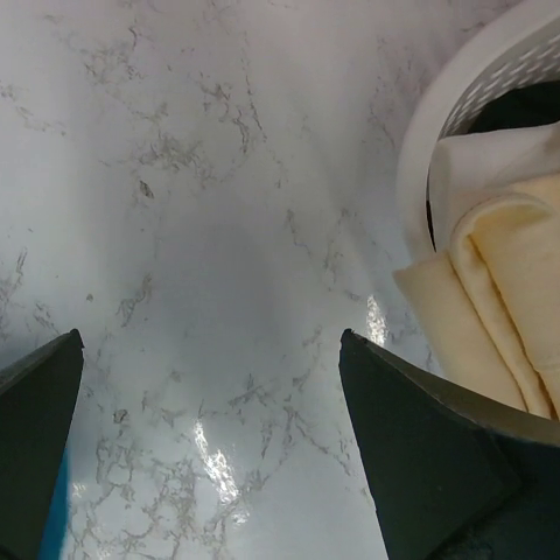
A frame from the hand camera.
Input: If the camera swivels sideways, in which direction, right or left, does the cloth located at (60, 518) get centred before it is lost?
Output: left
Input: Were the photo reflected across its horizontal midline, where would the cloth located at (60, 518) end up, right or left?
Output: left
